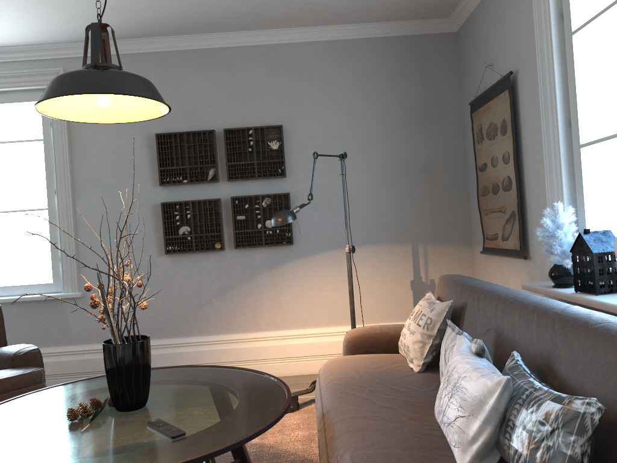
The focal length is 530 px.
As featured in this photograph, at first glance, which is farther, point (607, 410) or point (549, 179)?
point (549, 179)

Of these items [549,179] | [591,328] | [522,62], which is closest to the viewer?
[591,328]

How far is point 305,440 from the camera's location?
286cm

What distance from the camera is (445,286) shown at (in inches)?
115

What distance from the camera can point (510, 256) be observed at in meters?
3.41

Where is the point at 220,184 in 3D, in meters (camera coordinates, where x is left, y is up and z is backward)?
(0.70, 0.35, -4.28)

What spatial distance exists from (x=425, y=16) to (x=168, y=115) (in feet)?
7.11

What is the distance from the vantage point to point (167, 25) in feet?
13.1

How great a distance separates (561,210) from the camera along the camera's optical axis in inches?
109

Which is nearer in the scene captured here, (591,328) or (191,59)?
(591,328)

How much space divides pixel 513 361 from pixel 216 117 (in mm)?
3232

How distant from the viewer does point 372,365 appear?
267cm

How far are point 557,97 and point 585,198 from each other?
542 millimetres

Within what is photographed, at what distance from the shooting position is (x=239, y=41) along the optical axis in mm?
4257

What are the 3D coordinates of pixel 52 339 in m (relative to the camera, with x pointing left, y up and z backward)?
(2.04, -0.89, -4.26)

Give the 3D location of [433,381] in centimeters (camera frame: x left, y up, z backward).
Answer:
(-56, -68, -239)

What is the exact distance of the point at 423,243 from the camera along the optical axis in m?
4.29

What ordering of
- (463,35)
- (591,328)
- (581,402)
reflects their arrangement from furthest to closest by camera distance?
(463,35) → (591,328) → (581,402)

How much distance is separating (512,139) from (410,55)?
1.41 m

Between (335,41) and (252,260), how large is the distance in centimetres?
188

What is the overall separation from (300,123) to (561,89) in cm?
207

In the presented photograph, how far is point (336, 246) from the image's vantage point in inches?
169
